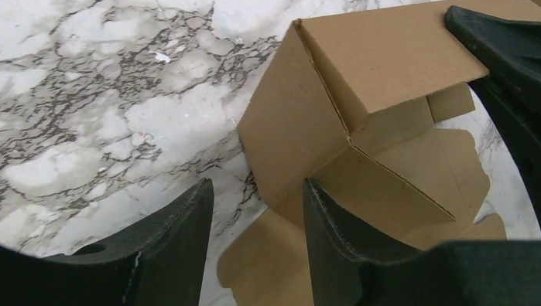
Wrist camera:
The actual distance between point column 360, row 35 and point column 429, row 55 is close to 0.033 meters.
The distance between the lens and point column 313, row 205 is 0.115 meters.
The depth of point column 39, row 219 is 0.153 meters.
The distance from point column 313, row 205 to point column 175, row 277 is 0.049 meters.
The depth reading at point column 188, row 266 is 0.105 meters.
